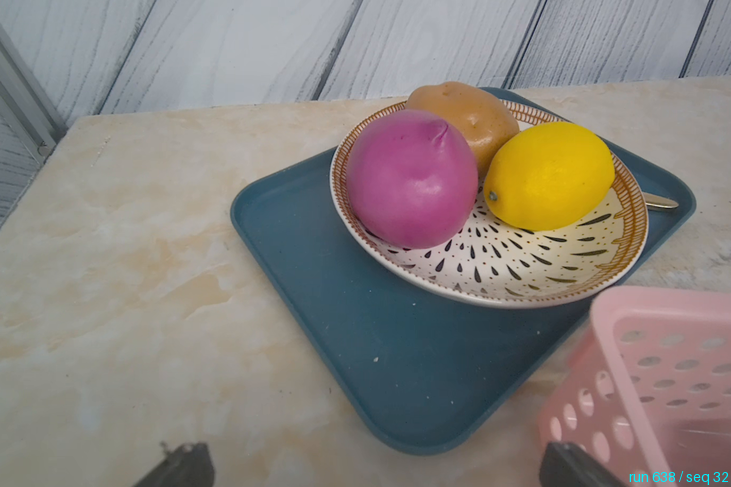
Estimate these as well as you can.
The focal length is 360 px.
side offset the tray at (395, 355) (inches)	right: 0.8
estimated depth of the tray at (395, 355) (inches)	7.7
